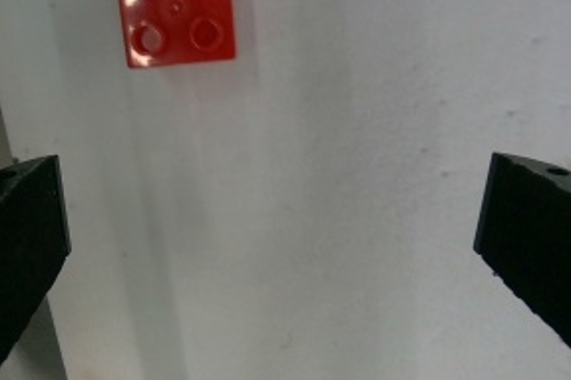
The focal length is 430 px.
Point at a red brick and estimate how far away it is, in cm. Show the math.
Position in the image: (176, 4)
Endpoints: (120, 10), (231, 0)
Span in pixels = √((231 − 120)² + (10 − 0)²) = 111 px
Physical span ≈ 3.1 cm
Depth = focal length × physical span ÷ span in pixels = 430 × 3.1 ÷ 111 = 12.0 cm
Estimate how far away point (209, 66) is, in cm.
16.1
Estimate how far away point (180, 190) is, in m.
0.173
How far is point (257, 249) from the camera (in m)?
0.179
